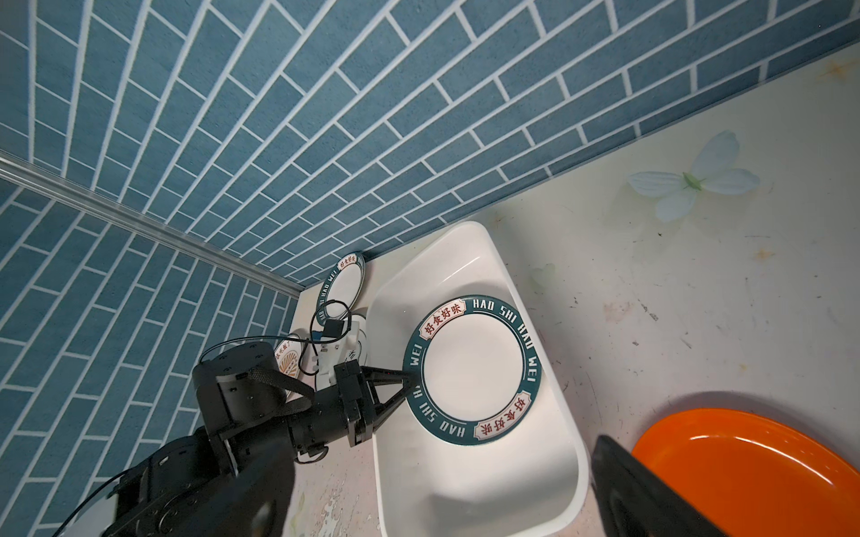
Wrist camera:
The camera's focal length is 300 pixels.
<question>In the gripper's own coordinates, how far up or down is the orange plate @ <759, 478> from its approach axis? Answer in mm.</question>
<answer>141 millimeters down</answer>
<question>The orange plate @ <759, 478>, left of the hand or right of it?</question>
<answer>Right</answer>
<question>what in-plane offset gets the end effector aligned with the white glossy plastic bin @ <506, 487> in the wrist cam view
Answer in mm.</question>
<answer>80 millimeters to the right, 261 millimeters down</answer>
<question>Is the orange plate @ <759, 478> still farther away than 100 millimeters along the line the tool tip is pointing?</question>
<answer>No</answer>
